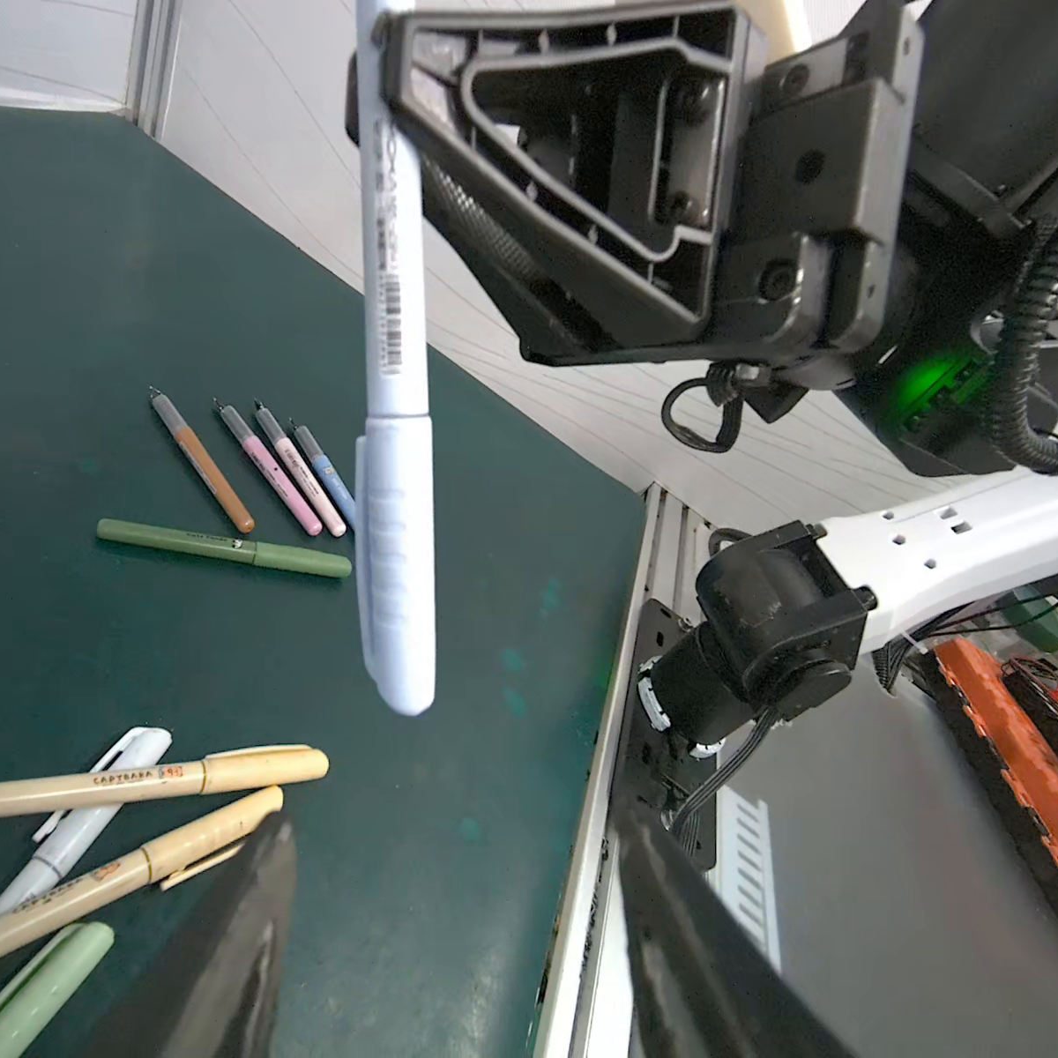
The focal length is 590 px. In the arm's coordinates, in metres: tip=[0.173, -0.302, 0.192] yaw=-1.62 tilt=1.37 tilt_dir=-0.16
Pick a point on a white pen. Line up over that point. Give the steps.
White pen: at (77, 834)
Spot straight below the gripper: below the picture
Offset right in the picture ≈ -0.065 m
Offset up in the picture ≈ 0.058 m
Picture right, in the arm's axes = (cos(yaw), sin(yaw)) = (cos(-1.62), sin(-1.62)) = (-0.049, -0.999)
Picture up, in the arm's axes = (-sin(yaw), cos(yaw)) = (0.999, -0.049)
Move = offset right × picture right + offset up × picture up = -0.065 × (-0.049, -0.999) + 0.058 × (0.999, -0.049) = (0.061, 0.062) m
Target = tip + move = (0.173, -0.302) + (0.061, 0.062) = (0.234, -0.240) m
Distance to move = √(0.061² + 0.062²) = 0.087 m
Lined up already (within 0.02 m)? 0.087 ≥ 0.02, so no
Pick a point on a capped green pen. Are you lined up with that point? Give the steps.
Capped green pen: at (222, 547)
Spot straight below the gripper: below the picture
Offset right in the picture ≈ -0.053 m
Offset up in the picture ≈ 0.205 m
Picture right, in the arm's axes = (cos(yaw), sin(yaw)) = (cos(-1.62), sin(-1.62)) = (-0.049, -0.999)
Picture up, in the arm's axes = (-sin(yaw), cos(yaw)) = (0.999, -0.049)
Move = offset right × picture right + offset up × picture up = -0.053 × (-0.049, -0.999) + 0.205 × (0.999, -0.049) = (0.207, 0.043) m
Target = tip + move = (0.173, -0.302) + (0.207, 0.043) = (0.380, -0.259) m
Distance to move = √(0.207² + 0.043²) = 0.211 m
Lined up (within 0.02 m)? 0.211 ≥ 0.02, so no
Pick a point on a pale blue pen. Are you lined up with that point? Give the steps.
Pale blue pen: at (396, 274)
Spot straight below the gripper: below the picture
Offset right in the picture ≈ -0.035 m
Offset up in the picture ≈ 0.068 m
Picture right, in the arm's axes = (cos(yaw), sin(yaw)) = (cos(-1.62), sin(-1.62)) = (-0.049, -0.999)
Picture up, in the arm's axes = (-sin(yaw), cos(yaw)) = (0.999, -0.049)
Move = offset right × picture right + offset up × picture up = -0.035 × (-0.049, -0.999) + 0.068 × (0.999, -0.049) = (0.070, 0.032) m
Target = tip + move = (0.173, -0.302) + (0.070, 0.032) = (0.243, -0.270) m
Distance to move = √(0.070² + 0.032²) = 0.077 m
Lined up (within 0.02 m)? 0.077 ≥ 0.02, so no
